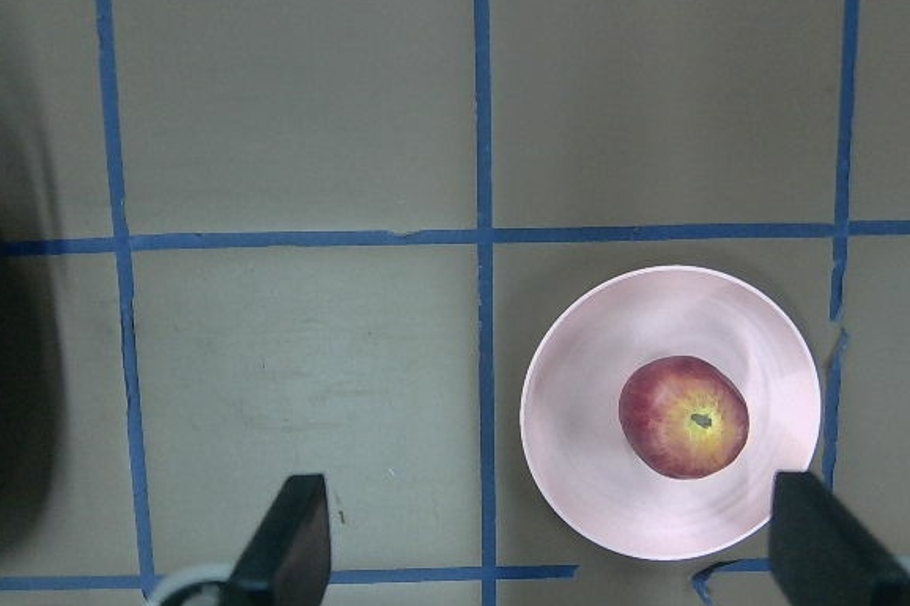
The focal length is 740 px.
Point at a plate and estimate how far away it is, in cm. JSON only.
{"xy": [577, 444], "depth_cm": 50.2}
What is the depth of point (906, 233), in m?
0.50
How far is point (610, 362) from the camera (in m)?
0.50
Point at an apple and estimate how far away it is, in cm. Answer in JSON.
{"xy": [684, 416], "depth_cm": 43.2}
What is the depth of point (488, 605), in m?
0.52
